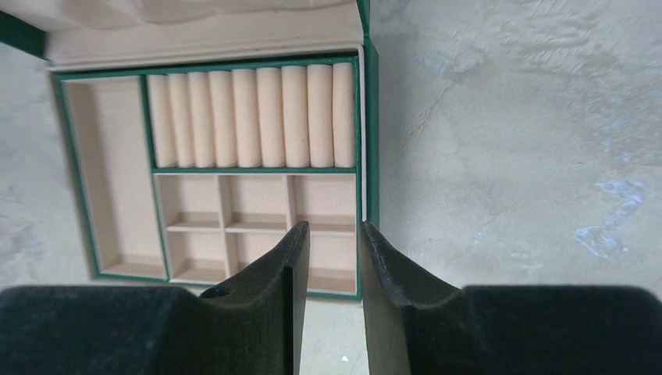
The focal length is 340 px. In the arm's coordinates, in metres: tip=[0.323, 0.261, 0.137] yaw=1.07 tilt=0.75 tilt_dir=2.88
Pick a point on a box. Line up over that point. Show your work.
Box: at (217, 93)
Where the gripper would land: (357, 200)
Gap right in the image ≈ -0.092 m
Gap up in the image ≈ 0.067 m
Image right, in the arm's axes = (cos(yaw), sin(yaw)) = (cos(1.07), sin(1.07)) = (0.480, 0.877)
Image up, in the arm's axes = (-sin(yaw), cos(yaw)) = (-0.877, 0.480)
Move = gap right × image right + gap up × image up = -0.092 × (0.480, 0.877) + 0.067 × (-0.877, 0.480) = (-0.103, -0.049) m
Target = tip + move = (0.323, 0.261) + (-0.103, -0.049) = (0.220, 0.212) m
Length of the move = √((-0.103)² + (-0.049)²) = 0.114 m
Already lined up (within 0.02 m)? 0.114 ≥ 0.02, so no
